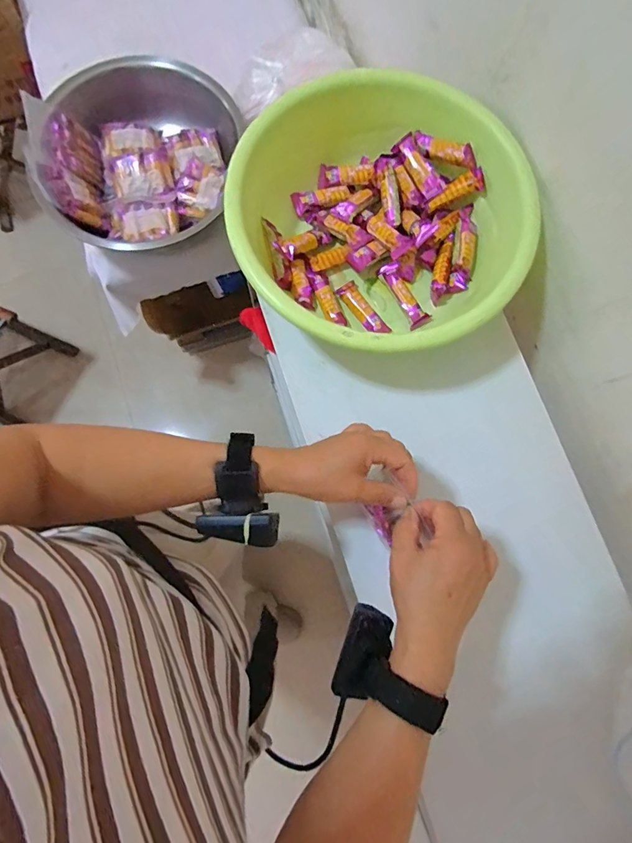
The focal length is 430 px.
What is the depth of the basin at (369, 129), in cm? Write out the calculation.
Edges: (225, 210), (541, 210)
Physical span ≈ 38.8 cm
Apparent span = 541 - 225 = 316 px
Depth = focal length · physical span / apparent span = 430 · 38.8 / 316 = 52.8 cm
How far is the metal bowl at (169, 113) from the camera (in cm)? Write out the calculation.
Edges: (26, 127), (245, 127)
Physical span ≈ 40.9 cm
Apparent span = 245 - 26 = 219 px
Depth = focal length · physical span / apparent span = 430 · 40.9 / 219 = 80.3 cm
